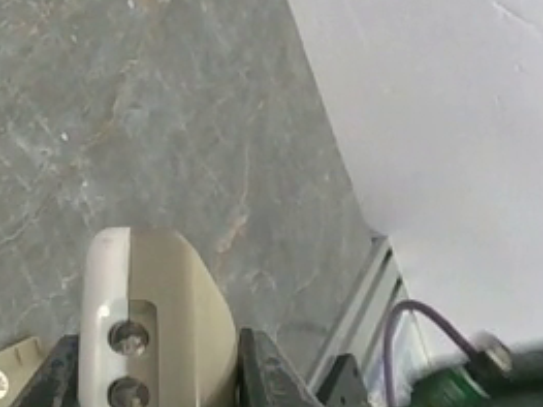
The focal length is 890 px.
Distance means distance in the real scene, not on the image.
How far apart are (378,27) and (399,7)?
0.024 metres

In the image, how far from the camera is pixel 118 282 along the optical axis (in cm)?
11.6

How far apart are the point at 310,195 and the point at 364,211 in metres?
0.163

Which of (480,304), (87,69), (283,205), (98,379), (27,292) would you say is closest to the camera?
(98,379)

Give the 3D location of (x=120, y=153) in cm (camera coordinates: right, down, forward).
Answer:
(-7.7, -2.5, 44.8)

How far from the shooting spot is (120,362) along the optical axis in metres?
0.111

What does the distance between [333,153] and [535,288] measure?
0.227 metres

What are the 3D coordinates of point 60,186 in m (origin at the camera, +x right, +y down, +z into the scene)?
(-0.095, -0.007, 0.393)

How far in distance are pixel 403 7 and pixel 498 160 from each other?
0.508 ft

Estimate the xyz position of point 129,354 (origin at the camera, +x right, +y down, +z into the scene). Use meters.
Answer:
(-0.018, 0.019, 0.112)

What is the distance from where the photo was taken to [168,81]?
518 mm

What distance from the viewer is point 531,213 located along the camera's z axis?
2.642 ft

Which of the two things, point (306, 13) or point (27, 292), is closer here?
point (27, 292)

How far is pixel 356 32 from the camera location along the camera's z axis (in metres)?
0.789

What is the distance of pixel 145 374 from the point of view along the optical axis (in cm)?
11.1

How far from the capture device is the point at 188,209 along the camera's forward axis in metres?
0.501

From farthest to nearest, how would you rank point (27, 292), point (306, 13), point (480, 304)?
point (480, 304)
point (306, 13)
point (27, 292)

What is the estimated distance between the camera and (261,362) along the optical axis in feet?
0.408

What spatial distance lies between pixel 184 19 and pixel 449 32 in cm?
29.2

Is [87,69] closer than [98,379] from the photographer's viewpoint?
No

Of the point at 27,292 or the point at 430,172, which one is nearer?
the point at 27,292

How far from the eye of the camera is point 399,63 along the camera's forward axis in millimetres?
789

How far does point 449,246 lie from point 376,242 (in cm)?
6.6
